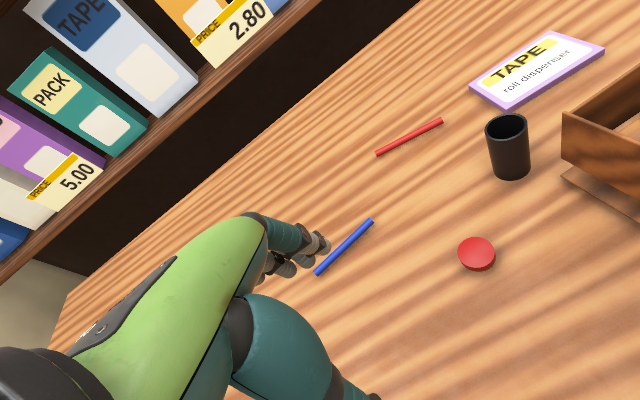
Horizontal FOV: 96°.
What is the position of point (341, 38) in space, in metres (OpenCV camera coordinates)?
(0.119, -0.894, 1.616)

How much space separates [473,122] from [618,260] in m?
0.295

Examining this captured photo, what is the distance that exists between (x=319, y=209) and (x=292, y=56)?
1.271m

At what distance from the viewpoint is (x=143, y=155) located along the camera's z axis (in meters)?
1.100

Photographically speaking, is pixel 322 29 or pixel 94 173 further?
pixel 322 29

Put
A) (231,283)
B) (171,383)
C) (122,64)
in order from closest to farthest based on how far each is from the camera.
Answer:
(171,383) → (231,283) → (122,64)

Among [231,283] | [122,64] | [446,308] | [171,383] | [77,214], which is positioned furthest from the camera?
[77,214]

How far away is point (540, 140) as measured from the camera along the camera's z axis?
0.441 metres

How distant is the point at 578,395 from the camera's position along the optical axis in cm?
28.4

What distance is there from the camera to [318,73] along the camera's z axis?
169.3cm

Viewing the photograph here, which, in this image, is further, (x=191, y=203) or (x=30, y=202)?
(x=30, y=202)

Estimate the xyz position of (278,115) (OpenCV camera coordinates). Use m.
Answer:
(-0.252, -0.513, 1.772)

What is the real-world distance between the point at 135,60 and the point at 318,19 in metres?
0.929

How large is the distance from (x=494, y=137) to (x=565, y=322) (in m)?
0.246

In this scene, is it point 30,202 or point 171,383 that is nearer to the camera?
point 171,383

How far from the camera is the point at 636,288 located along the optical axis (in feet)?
0.989

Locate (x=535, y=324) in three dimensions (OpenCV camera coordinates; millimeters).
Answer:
(243, 141, 329)

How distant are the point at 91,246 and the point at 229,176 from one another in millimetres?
1614

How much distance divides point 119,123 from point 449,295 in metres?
1.271

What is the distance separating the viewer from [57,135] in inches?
44.23

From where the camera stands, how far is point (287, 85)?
5.509 feet

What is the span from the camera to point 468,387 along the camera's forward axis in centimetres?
33.1

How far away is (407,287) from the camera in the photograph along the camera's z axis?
430 millimetres
